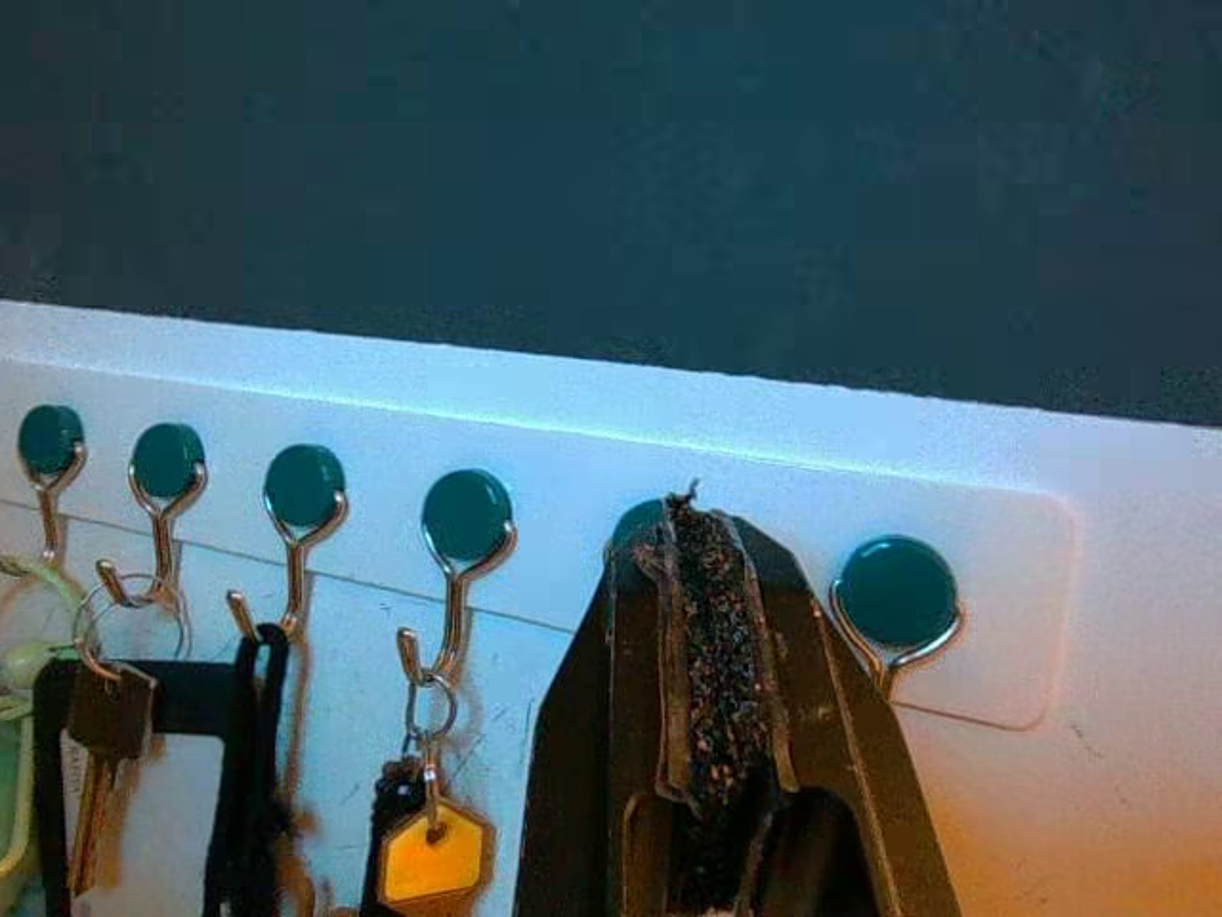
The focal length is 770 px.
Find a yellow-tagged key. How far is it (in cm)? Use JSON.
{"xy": [426, 864], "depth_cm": 15.0}
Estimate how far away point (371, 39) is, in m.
0.182
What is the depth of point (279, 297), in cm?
18.6
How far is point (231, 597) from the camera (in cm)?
18.0
